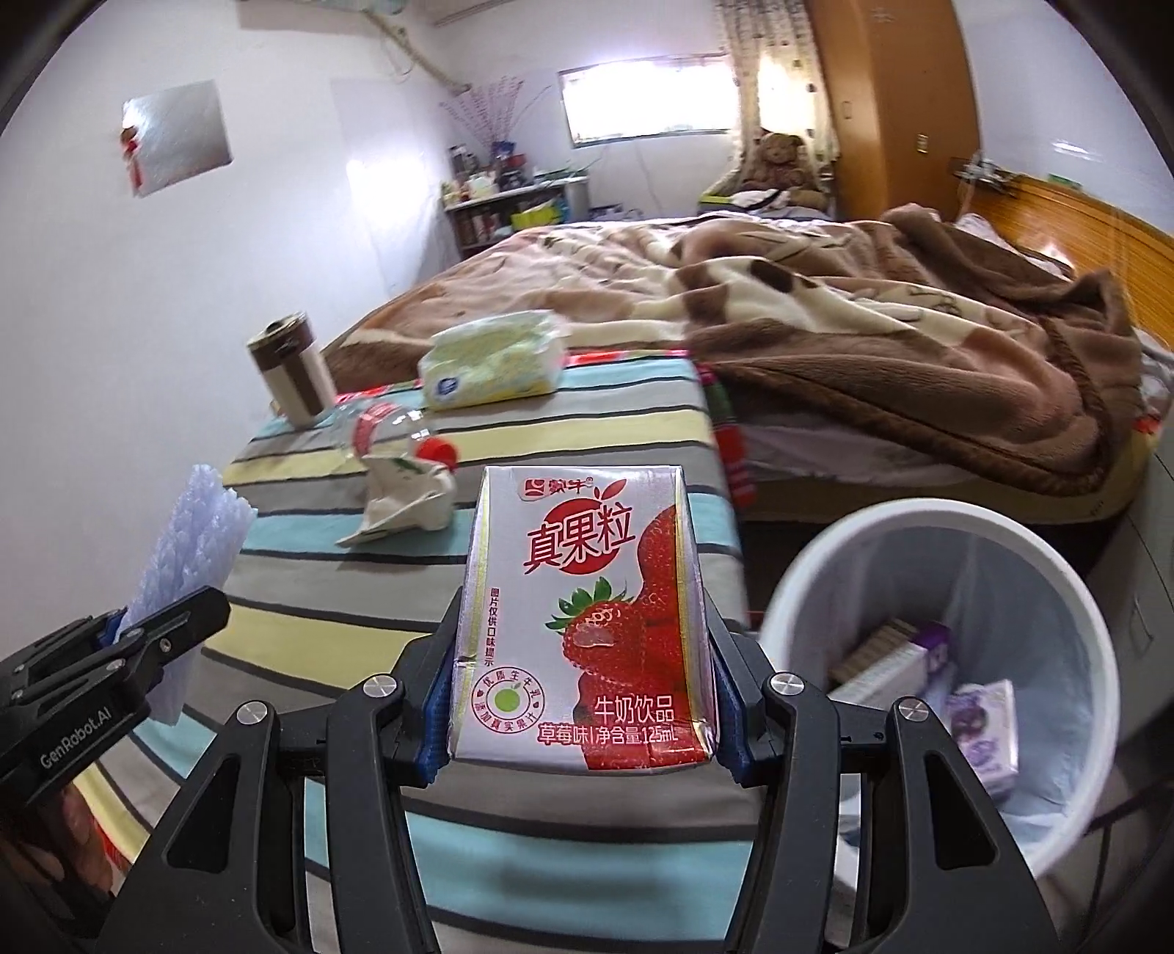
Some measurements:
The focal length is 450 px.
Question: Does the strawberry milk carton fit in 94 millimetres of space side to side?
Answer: Yep

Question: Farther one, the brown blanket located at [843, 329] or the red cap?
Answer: The brown blanket

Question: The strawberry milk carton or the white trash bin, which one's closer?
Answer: The strawberry milk carton

